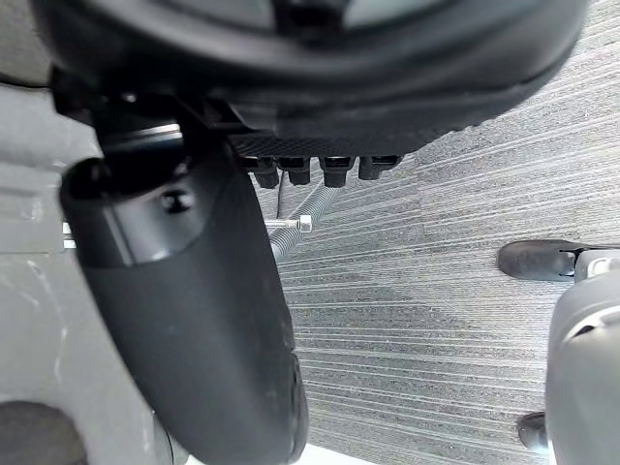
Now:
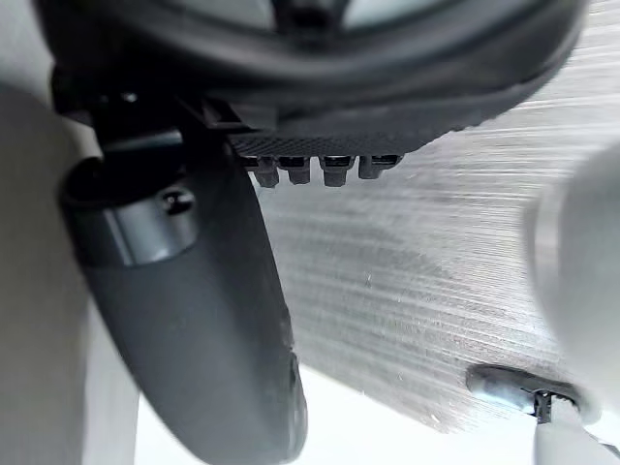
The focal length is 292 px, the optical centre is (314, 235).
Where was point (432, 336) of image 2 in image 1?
[470, 393]
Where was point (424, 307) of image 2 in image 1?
[452, 363]
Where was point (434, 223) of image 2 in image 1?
[436, 274]
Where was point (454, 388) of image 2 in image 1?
[509, 447]
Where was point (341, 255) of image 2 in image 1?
[353, 322]
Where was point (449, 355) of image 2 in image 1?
[493, 410]
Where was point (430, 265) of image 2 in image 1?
[445, 317]
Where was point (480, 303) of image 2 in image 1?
[506, 348]
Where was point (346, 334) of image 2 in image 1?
[379, 407]
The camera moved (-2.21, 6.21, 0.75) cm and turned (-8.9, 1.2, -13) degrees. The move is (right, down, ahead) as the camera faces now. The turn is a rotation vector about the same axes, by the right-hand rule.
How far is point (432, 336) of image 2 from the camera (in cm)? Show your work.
Match in image 1: (470, 393)
Lens distortion: small
Without the rotation = (470, 393) rotated by (8.9, -1.2, 13) degrees = (420, 365)
Disparity in y = 365 - 336 = 29 px
Pixels from centre = 365 - 235 = 130 px
Depth = (focal length * move down - pixels from centre * move ahead) / disparity = (292 * 6.21 - 130 * 0.75) / 29 = (1813.32 - 97.5) / 29 = 1715.82 / 29 = 59.2 cm
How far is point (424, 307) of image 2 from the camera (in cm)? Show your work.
Match in image 1: (452, 363)
Lens distortion: small
Without the rotation = (452, 363) rotated by (8.9, -1.2, 13) degrees = (412, 336)
Disparity in y = 336 - 307 = 29 px
Pixels from centre = 336 - 235 = 101 px
Depth = (focal length * move down - pixels from centre * move ahead) / disparity = (292 * 6.21 - 101 * 0.75) / 29 = (1813.32 - 75.75) / 29 = 1737.57 / 29 = 59.9 cm
